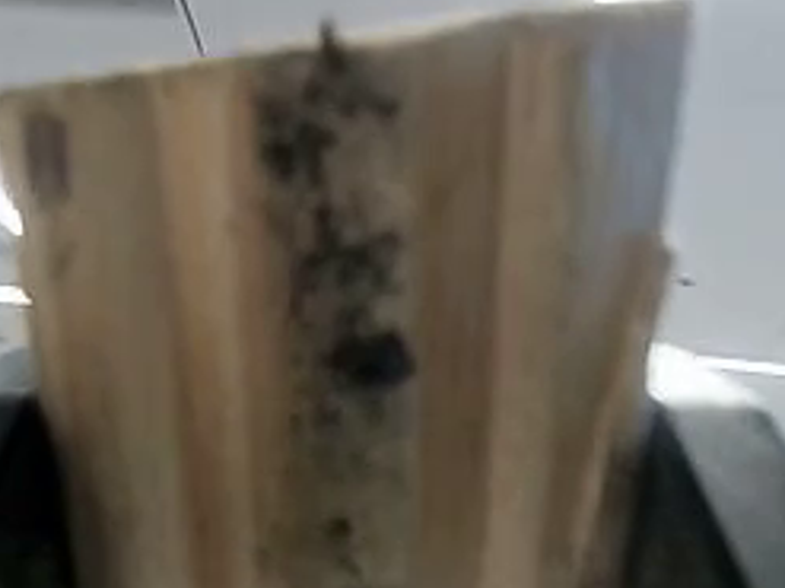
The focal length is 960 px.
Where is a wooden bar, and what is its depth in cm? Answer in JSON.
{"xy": [341, 281], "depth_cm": 6.5}
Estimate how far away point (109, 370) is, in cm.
7.0
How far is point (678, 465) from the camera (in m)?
0.07
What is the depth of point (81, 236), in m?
0.07
